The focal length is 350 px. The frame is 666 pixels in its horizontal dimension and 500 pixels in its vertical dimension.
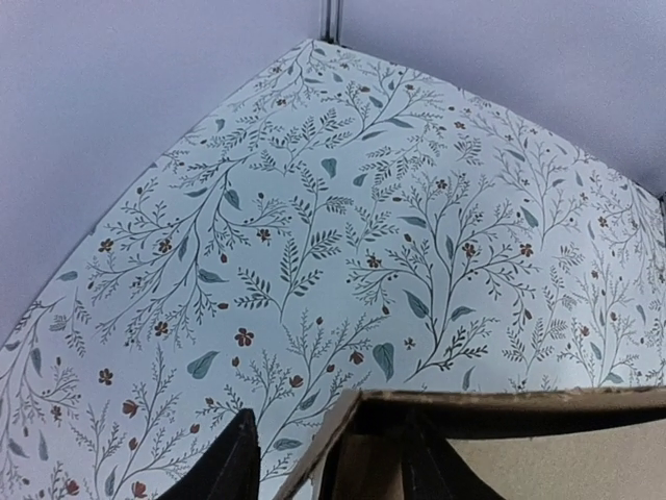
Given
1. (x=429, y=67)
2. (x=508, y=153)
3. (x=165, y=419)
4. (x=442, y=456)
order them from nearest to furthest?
(x=442, y=456)
(x=165, y=419)
(x=508, y=153)
(x=429, y=67)

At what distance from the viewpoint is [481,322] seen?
31.7 cm

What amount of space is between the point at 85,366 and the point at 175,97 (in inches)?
12.70

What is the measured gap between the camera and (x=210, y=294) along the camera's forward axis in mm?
320

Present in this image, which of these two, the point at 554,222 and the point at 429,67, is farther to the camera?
the point at 429,67

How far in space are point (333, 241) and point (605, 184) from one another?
0.441 meters

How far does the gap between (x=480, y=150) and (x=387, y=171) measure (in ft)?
0.477

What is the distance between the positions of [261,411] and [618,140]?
0.684 metres

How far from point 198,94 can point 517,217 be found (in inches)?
17.08

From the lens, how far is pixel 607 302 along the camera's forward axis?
33.0 cm

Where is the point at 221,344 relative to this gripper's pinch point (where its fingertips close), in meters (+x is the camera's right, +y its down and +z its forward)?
(-0.097, 0.036, 0.204)

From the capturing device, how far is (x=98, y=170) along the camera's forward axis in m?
0.329

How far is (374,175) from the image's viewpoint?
405mm

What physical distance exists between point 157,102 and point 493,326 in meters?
0.443

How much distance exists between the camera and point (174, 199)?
0.375 meters

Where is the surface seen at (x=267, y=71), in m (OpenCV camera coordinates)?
(-0.099, -0.275, 0.514)

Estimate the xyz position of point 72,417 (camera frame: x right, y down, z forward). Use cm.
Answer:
(-24.2, 16.2, 24.5)

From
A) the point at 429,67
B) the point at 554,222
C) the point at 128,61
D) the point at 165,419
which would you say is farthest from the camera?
the point at 429,67

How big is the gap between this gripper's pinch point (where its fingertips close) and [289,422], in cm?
19.9

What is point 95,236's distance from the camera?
34.5 centimetres

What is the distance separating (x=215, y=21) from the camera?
374 mm

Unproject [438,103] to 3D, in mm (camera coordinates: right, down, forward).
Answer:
(164, -212, 490)

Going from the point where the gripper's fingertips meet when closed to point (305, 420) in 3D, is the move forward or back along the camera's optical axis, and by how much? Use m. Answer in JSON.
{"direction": "forward", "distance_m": 0.174}

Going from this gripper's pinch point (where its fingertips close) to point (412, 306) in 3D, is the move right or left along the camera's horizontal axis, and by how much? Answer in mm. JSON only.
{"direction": "right", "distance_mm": 77}

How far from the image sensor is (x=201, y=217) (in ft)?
1.196

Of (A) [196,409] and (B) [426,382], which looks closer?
(A) [196,409]

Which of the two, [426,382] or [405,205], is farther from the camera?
[405,205]
